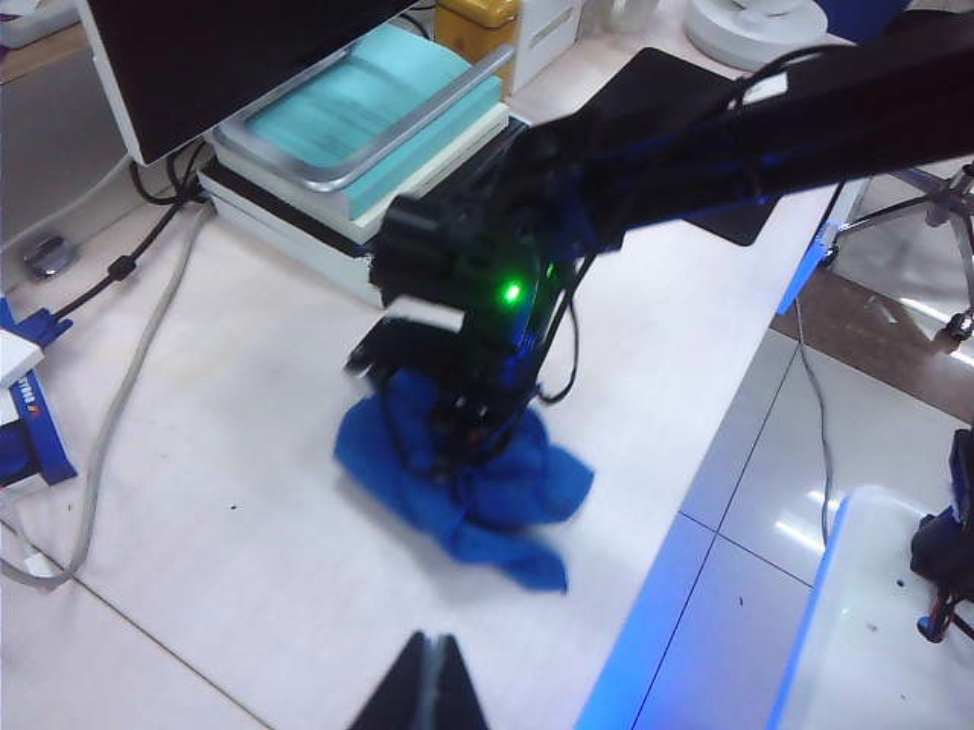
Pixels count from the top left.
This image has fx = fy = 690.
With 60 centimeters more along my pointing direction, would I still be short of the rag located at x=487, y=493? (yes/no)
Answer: no
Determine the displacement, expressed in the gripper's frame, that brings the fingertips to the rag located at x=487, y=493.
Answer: 0.3 centimeters left, 24.8 centimeters down, 33.4 centimeters forward
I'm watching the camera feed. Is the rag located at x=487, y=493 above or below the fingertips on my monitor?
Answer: above
